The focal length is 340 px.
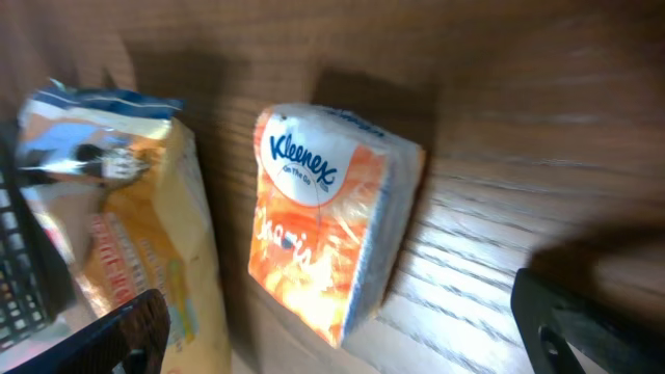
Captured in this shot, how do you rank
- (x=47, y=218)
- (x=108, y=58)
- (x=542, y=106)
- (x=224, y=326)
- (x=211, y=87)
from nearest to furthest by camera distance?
(x=542, y=106) → (x=47, y=218) → (x=211, y=87) → (x=224, y=326) → (x=108, y=58)

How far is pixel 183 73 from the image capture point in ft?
0.632

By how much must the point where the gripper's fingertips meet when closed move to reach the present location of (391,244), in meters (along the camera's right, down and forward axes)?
(0.022, -0.014, 0.023)

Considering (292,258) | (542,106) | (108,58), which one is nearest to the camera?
(542,106)

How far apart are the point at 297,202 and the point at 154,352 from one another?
5.9cm

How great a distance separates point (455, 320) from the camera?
118 mm

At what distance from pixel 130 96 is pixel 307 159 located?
120 mm

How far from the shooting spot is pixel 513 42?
0.088 m

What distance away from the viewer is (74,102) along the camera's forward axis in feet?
0.576

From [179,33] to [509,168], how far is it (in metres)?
0.181

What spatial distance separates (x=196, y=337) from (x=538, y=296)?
18.4cm

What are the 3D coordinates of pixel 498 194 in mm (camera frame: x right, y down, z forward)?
(50, 3, 100)

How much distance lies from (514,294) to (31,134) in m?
0.215

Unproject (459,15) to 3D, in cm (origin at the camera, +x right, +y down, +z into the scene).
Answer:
(3.7, -4.8, 9.5)

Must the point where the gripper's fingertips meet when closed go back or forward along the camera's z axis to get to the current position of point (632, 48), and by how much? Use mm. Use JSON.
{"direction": "back", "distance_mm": 21}

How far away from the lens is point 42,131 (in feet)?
0.534

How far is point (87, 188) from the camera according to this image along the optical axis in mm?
158

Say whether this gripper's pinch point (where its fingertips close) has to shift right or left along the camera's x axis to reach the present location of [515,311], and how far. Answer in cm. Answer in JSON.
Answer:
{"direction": "right", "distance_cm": 4.8}

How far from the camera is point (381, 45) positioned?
0.367 feet

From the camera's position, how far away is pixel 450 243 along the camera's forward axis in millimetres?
113

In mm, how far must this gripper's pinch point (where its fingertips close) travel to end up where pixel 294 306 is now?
38

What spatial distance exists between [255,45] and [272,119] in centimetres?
5.3

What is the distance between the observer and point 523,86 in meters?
0.089

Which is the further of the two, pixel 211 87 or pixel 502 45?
pixel 211 87

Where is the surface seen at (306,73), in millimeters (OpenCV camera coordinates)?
(-9, -45, 135)

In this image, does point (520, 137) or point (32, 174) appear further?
point (32, 174)

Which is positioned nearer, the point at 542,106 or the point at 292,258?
the point at 542,106
